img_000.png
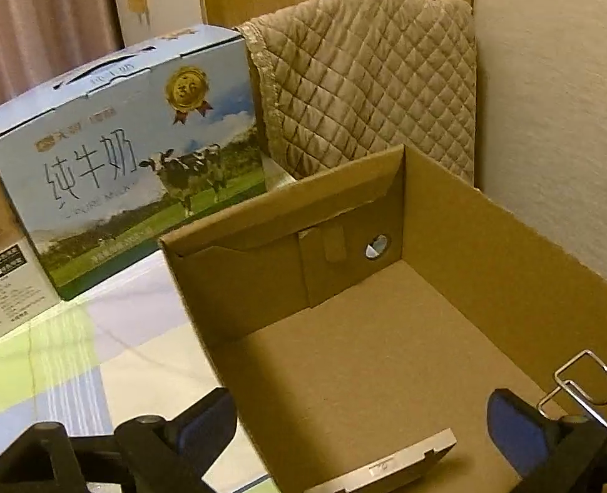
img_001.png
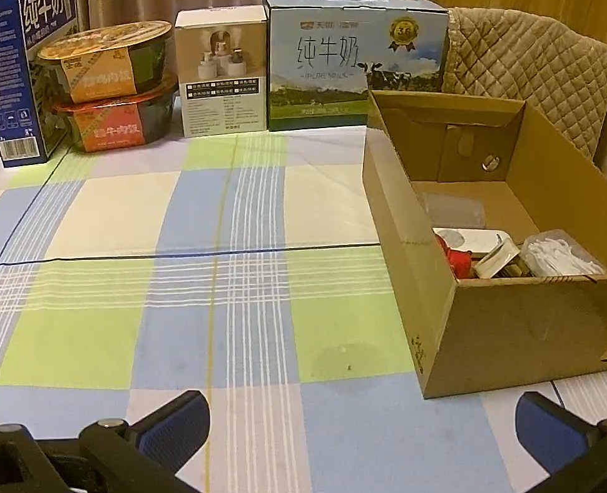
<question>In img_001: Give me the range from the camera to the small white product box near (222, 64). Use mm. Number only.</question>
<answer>638</answer>
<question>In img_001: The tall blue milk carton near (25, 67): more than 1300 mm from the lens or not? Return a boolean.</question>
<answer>False</answer>
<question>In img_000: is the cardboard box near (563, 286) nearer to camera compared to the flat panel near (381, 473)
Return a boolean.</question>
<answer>False</answer>
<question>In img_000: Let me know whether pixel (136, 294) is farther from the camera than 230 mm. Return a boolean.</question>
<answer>True</answer>
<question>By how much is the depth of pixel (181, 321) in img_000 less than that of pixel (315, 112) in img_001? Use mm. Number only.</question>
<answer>282</answer>
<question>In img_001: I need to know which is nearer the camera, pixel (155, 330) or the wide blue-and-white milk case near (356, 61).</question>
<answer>pixel (155, 330)</answer>
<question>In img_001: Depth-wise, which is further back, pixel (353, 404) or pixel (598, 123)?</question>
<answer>pixel (598, 123)</answer>
